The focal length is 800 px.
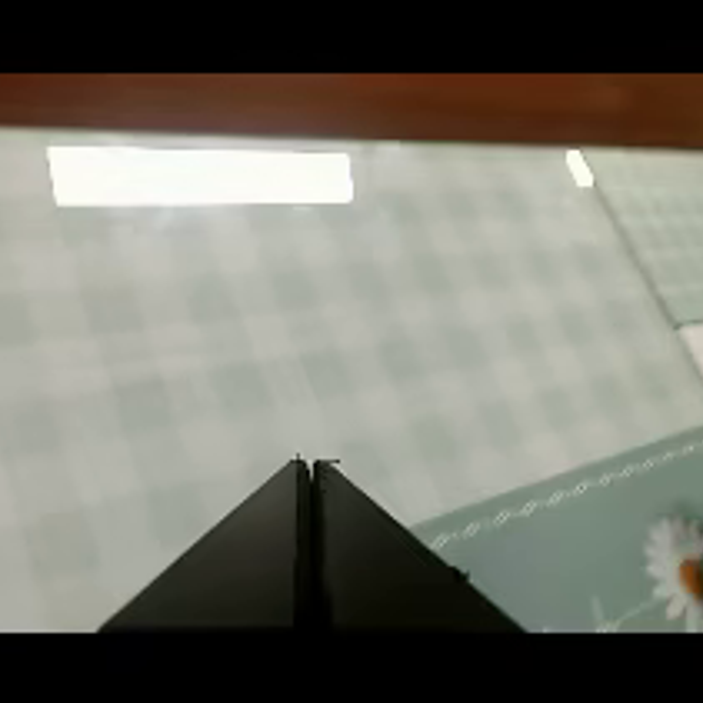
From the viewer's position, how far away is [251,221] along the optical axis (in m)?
0.658

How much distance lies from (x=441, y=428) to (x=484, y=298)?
0.160 m

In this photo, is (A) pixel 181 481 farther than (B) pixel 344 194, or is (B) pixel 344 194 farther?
(B) pixel 344 194

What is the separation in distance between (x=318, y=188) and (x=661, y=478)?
0.435 meters

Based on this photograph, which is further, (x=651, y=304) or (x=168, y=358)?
(x=651, y=304)

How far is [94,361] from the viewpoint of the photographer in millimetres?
537

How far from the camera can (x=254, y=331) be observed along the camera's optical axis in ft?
2.023

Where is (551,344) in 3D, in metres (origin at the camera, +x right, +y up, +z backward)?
(0.197, 0.006, -0.797)

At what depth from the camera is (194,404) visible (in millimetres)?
563

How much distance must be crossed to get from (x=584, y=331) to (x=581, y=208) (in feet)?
0.549

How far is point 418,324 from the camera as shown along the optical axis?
2.336 ft

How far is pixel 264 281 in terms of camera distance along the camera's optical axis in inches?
25.22

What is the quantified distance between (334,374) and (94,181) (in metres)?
0.235

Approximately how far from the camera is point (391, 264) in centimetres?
72.4

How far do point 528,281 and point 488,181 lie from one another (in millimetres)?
118

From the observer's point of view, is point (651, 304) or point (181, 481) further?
point (651, 304)

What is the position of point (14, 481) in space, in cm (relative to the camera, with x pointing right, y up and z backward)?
(-20.4, -7.9, -47.7)

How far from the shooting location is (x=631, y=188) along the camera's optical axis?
99.3 centimetres

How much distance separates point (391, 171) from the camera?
77.5cm

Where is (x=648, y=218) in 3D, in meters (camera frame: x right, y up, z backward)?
(0.358, 0.161, -0.984)

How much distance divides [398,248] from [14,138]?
335 mm
